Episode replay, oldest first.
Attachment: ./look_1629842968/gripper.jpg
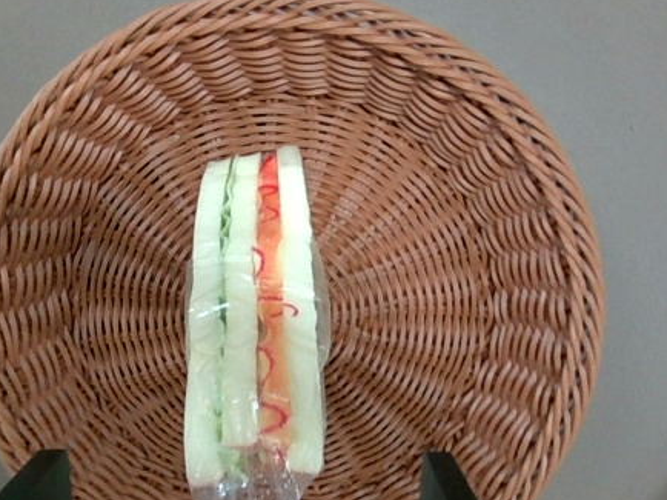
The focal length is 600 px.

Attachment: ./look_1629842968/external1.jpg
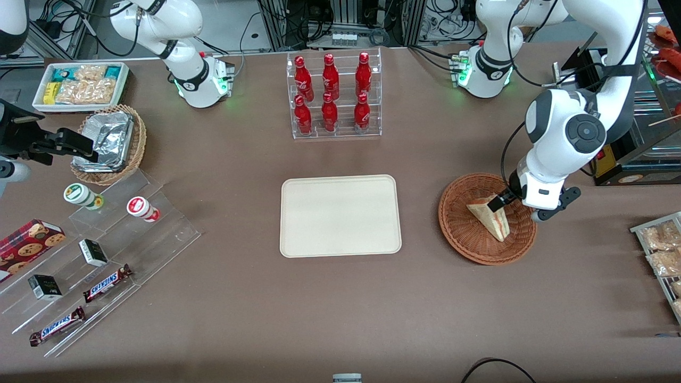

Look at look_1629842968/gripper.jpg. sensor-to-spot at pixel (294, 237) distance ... 0.23 m
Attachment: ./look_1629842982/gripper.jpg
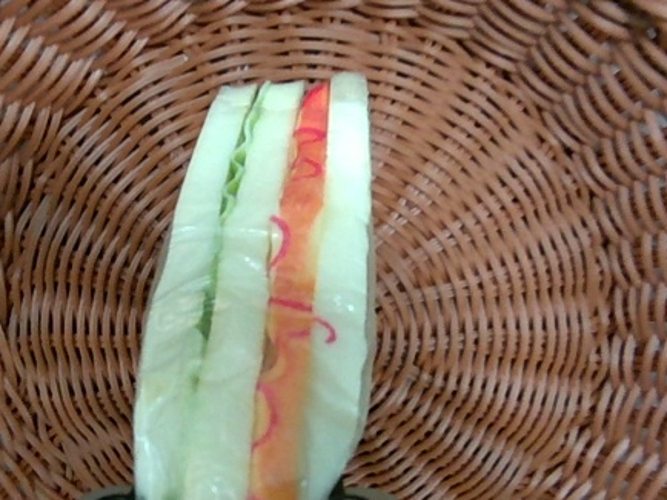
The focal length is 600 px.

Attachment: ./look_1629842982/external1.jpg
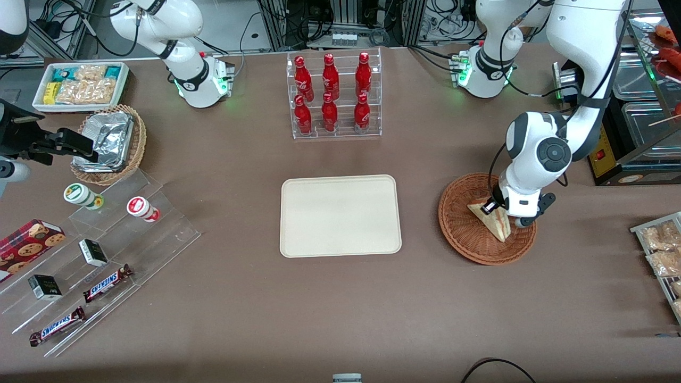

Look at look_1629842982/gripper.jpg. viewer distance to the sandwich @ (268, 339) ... 0.13 m
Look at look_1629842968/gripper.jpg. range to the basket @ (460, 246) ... 0.31 m
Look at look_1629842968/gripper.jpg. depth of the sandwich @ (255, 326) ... 0.21 m
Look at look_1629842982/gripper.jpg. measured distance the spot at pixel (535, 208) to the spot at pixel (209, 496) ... 0.15 m
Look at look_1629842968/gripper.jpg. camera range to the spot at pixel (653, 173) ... 0.33 m
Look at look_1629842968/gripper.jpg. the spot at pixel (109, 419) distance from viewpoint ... 0.31 m
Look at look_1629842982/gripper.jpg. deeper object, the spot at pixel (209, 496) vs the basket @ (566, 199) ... the basket @ (566, 199)
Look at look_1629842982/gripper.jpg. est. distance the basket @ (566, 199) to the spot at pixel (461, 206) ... 0.04 m
